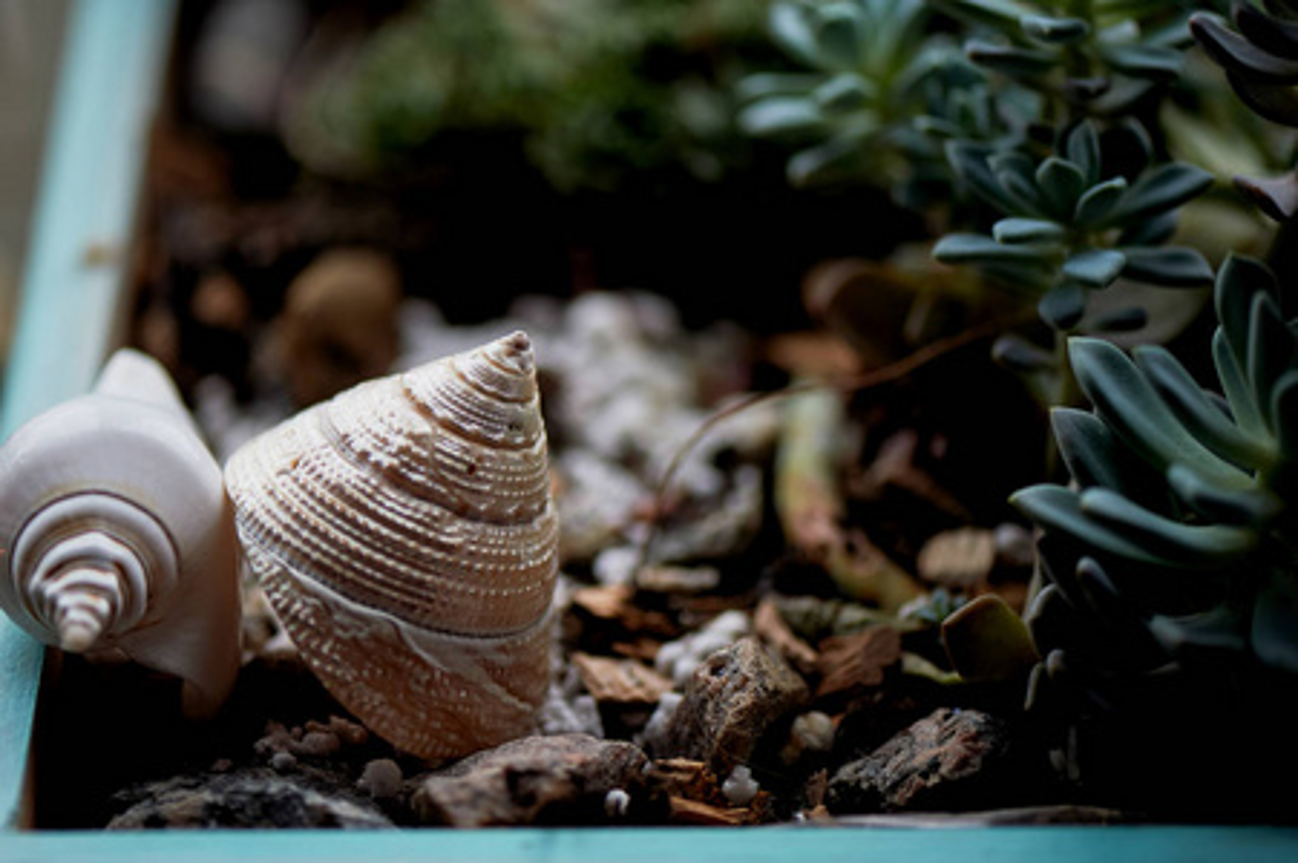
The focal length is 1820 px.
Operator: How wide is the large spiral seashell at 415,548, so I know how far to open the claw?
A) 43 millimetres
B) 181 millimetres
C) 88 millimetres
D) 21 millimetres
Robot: A) 43 millimetres
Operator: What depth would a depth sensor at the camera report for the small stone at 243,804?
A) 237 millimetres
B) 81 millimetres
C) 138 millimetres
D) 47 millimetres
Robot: A) 237 millimetres
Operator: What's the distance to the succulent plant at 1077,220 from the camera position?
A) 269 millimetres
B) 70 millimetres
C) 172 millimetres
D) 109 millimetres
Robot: A) 269 millimetres
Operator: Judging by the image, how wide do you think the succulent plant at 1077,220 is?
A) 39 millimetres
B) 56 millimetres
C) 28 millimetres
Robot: A) 39 millimetres
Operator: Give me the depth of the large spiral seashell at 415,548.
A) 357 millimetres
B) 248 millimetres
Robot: B) 248 millimetres
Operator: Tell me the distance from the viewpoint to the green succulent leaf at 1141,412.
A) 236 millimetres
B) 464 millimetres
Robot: A) 236 millimetres
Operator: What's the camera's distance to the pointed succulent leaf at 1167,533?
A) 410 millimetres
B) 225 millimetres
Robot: B) 225 millimetres
